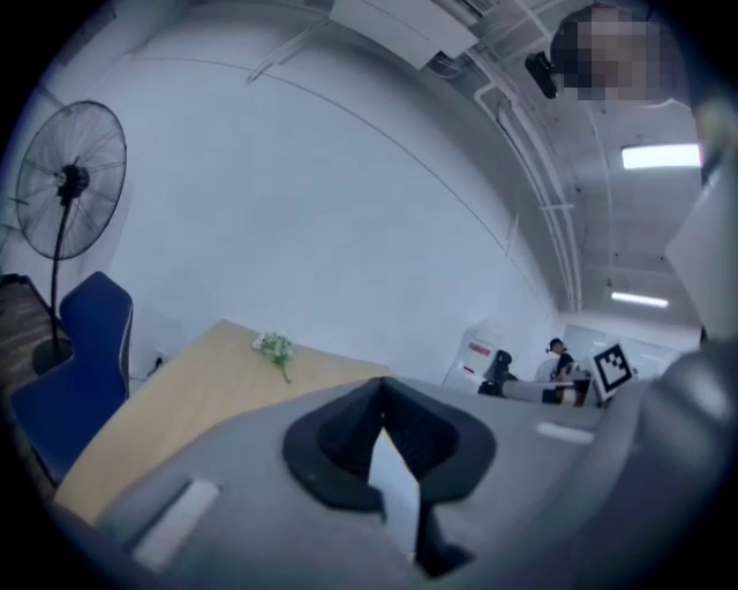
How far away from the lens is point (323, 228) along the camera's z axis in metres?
0.90

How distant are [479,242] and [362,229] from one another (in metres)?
1.14

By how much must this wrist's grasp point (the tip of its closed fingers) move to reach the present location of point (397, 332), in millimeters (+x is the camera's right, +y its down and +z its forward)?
(158, 210, 1066)

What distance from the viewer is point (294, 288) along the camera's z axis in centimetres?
87.9

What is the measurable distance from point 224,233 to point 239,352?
0.59 metres

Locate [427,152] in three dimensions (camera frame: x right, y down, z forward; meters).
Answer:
(0.422, -1.111, 1.109)

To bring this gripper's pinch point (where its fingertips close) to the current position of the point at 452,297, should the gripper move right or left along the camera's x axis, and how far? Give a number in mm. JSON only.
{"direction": "right", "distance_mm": 642}

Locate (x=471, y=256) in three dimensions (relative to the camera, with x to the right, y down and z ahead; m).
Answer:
(0.862, -0.336, 1.403)

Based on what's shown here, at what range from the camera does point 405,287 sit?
3.808 ft

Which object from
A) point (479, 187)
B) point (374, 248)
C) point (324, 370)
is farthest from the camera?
point (479, 187)

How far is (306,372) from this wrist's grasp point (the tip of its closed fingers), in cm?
72.2

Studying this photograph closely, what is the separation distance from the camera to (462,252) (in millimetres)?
1356

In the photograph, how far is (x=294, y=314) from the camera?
2.931ft

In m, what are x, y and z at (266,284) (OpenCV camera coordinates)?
(-0.548, -0.053, 0.817)

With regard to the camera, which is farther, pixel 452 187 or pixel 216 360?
pixel 452 187

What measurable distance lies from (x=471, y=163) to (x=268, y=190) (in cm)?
175.5

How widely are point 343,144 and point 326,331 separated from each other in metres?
1.15

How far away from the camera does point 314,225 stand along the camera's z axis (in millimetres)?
882

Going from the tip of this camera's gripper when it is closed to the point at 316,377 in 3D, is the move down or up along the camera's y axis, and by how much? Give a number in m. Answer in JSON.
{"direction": "down", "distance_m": 0.312}

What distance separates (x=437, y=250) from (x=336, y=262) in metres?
0.76

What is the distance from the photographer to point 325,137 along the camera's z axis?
2.710ft

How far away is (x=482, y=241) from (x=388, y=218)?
102.3 centimetres

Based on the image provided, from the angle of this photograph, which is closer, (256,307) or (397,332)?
(256,307)

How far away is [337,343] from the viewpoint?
101.1cm

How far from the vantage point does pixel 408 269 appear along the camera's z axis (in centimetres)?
115.6

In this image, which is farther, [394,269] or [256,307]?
[394,269]

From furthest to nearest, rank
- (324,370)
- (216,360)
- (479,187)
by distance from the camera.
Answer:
(479,187) → (324,370) → (216,360)
